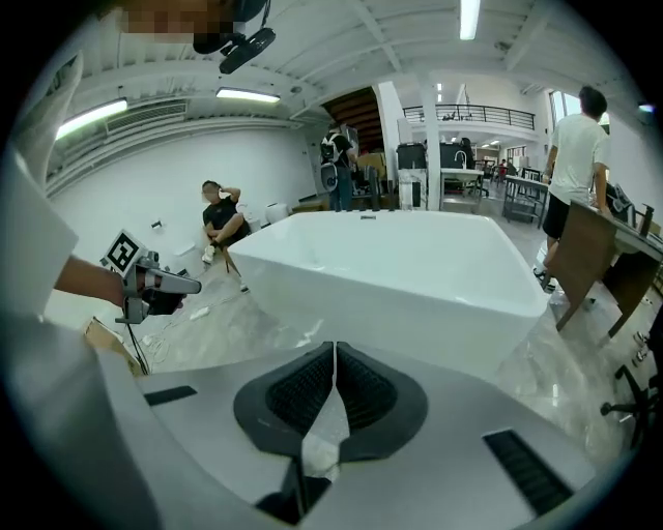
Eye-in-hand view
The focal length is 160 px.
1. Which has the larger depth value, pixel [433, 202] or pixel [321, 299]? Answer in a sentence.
When pixel [433, 202] and pixel [321, 299] are compared by camera distance, the farther is pixel [433, 202].
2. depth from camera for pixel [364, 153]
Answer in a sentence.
Seen from the camera, pixel [364, 153] lies at a depth of 291.1 cm.
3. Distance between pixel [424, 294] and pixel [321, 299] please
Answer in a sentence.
As the crow flies, pixel [424, 294] to pixel [321, 299] is 35.5 cm.
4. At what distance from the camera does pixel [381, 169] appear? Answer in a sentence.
The camera is separated from pixel [381, 169] by 277.1 cm.
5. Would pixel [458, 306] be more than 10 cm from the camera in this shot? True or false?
True
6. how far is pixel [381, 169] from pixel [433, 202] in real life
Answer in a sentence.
The direct distance between pixel [433, 202] and pixel [381, 169] works out to 120.1 cm.
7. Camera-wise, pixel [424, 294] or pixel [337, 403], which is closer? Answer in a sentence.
The nearer to the camera, of pixel [424, 294] and pixel [337, 403], is pixel [424, 294].
